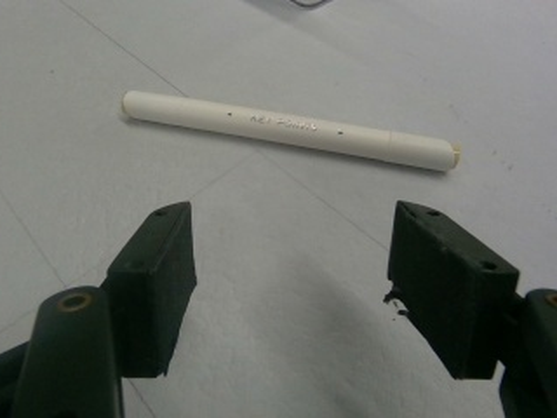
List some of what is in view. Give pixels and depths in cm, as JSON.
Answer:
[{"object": "white marker", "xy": [291, 129], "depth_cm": 16.0}]

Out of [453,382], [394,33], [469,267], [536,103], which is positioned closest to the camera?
[469,267]

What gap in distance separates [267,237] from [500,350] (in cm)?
8.5

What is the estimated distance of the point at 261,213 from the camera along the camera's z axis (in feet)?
0.486

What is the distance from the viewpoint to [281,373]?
0.115 m

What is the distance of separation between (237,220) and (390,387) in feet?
0.250

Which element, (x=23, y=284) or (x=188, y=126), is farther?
(x=188, y=126)

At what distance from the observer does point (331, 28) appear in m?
0.223

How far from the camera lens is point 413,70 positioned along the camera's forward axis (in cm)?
20.2

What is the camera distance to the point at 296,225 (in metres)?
0.146

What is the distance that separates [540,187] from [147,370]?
0.543 ft

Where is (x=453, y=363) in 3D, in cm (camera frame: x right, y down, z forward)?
(3.4, 3.0, 7.6)

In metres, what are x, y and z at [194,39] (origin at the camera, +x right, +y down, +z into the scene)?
(-0.049, -0.098, 0.214)

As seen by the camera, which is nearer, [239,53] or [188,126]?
[188,126]

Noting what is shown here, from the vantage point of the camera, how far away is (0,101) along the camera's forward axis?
7.12 inches

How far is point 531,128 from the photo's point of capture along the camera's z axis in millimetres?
181

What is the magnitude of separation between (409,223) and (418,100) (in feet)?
0.392

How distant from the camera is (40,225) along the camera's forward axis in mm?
141
